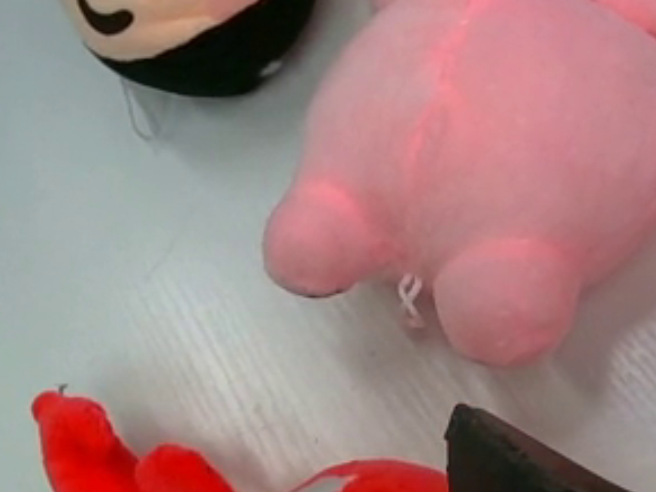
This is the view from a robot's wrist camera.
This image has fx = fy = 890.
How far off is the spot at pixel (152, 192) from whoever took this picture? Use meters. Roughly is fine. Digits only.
0.38
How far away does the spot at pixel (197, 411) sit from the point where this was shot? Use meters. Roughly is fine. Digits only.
0.34
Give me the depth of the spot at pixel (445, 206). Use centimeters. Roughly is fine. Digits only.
25
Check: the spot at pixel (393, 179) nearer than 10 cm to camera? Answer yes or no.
no
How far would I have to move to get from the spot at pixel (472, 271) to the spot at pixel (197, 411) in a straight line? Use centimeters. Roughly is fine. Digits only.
14
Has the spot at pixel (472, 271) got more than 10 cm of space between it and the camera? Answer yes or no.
yes
